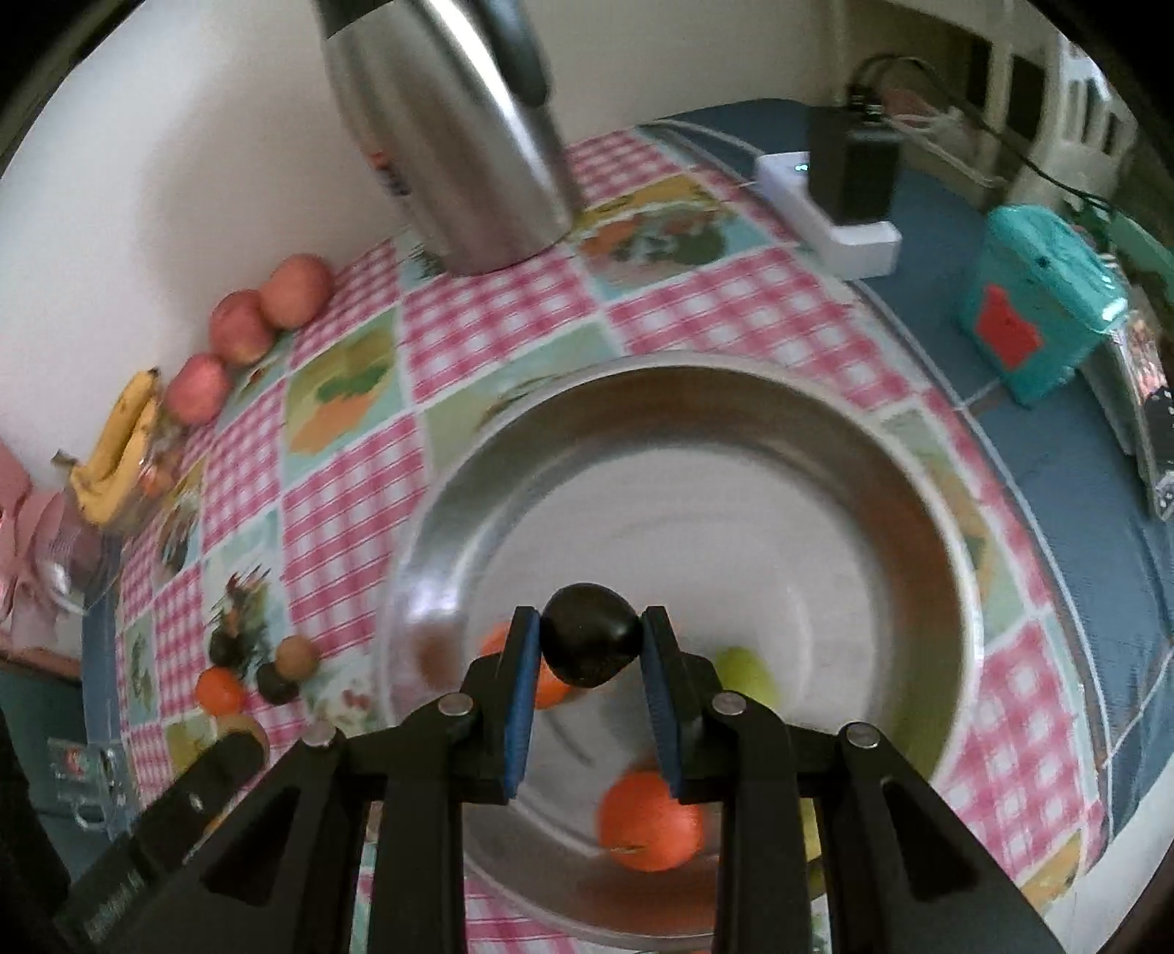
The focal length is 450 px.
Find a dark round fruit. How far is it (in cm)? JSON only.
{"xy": [588, 634], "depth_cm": 10.9}
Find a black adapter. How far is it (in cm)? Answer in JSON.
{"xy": [850, 180], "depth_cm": 15.4}
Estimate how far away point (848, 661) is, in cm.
14.5
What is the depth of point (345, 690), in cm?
19.9
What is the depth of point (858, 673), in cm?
14.1
